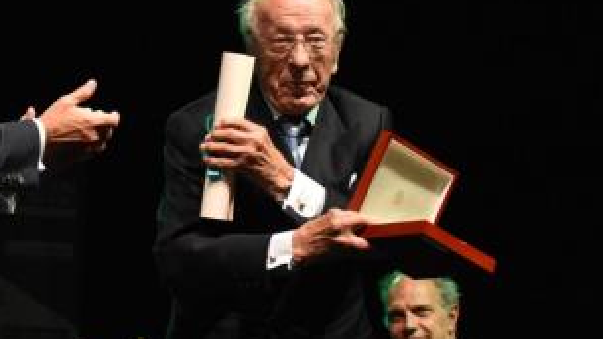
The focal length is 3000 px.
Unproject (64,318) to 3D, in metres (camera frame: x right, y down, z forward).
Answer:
(-0.94, 0.59, 11.90)

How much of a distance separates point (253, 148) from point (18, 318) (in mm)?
7238

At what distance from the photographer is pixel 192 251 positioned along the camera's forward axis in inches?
189

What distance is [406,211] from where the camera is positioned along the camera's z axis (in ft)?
15.8

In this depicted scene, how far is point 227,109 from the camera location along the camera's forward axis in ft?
15.7

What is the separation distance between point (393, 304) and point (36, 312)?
12.1 feet

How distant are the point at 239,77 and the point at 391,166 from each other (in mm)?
282

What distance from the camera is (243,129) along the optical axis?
185 inches

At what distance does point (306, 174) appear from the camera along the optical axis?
4.96 m

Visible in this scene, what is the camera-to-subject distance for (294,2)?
507 cm

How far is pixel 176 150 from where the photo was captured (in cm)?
507

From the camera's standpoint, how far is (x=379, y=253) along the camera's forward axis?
15.4ft

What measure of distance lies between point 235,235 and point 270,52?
0.45 meters

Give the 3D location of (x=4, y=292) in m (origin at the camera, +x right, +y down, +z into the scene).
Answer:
(-1.18, 0.49, 11.88)

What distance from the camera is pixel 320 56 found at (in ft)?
16.6

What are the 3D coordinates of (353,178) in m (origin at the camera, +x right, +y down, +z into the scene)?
(0.09, 0.01, 5.06)

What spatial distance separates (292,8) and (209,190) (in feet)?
1.29
